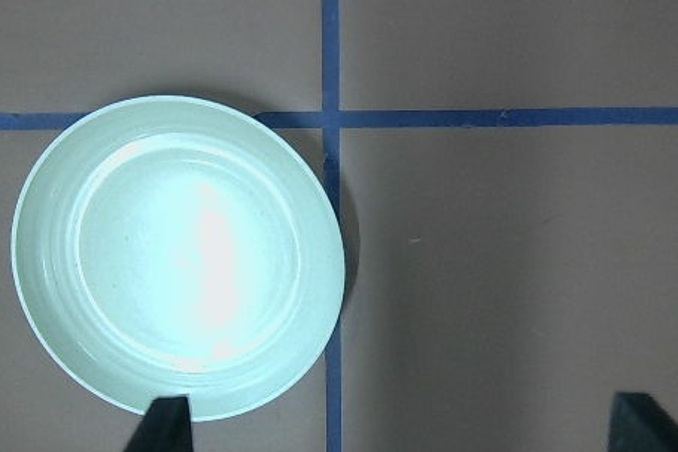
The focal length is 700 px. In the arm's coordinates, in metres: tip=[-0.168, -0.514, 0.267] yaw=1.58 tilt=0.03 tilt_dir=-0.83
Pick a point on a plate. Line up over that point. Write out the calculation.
Plate: at (179, 246)
Spot straight below the gripper: (388, 208)
Gap right in the picture ~ -0.127 m
Gap up in the picture ~ -0.022 m
Picture right, in the arm's axes = (cos(yaw), sin(yaw)) = (cos(1.58), sin(1.58)) = (-0.009, 1.000)
Picture up, in the arm's axes = (-sin(yaw), cos(yaw)) = (-1.000, -0.009)
Move = gap right * picture right + gap up * picture up = -0.127 * (-0.009, 1.000) + (-0.022) * (-1.000, -0.009) = (0.023, -0.127) m
Target = tip + move = (-0.168, -0.514) + (0.023, -0.127) = (-0.145, -0.641) m
Length of the move = sqrt(0.023**2 + (-0.127)**2) = 0.129 m
Lined up to begin with (within 0.02 m)? 0.129 >= 0.02, so no
